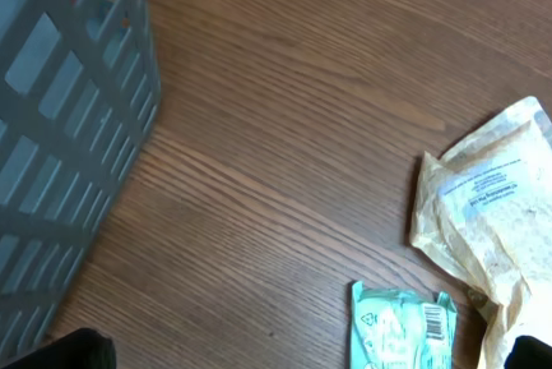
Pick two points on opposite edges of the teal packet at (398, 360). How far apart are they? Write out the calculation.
True size ≈ 7.0 cm
Endpoints: (351, 358), (450, 363)
Size in pixels = √((450 - 351)² + (363 - 358)²) = 99 px
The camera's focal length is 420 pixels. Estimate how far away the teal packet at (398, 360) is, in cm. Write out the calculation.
Distance from the camera = focal length · true size / size in pixels = 420 · 7.0 / 99 = 29.7 cm
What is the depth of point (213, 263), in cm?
31.2
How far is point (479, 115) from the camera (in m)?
0.36
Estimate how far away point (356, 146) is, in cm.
34.2
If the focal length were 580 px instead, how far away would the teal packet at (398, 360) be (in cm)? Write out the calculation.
Distance from the camera = focal length · true size / size in pixels = 580 · 7.0 / 99 = 41.0 cm
